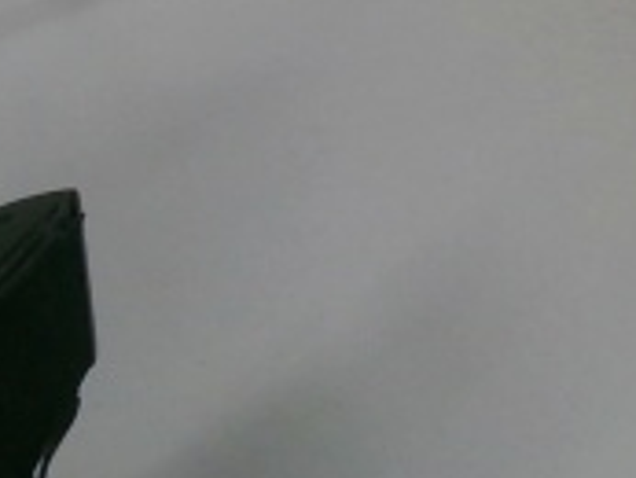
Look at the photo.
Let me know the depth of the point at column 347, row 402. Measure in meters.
Around 0.151 m.

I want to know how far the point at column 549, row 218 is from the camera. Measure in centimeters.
Roughly 17.9 cm from the viewpoint.

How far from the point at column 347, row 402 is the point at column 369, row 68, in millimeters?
Somewhere around 91 mm.

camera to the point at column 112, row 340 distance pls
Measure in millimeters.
Estimated at 155 mm.

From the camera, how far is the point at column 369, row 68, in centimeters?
The camera is 20.3 cm from the point at column 369, row 68.

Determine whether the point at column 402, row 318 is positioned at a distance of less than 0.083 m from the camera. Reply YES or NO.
NO

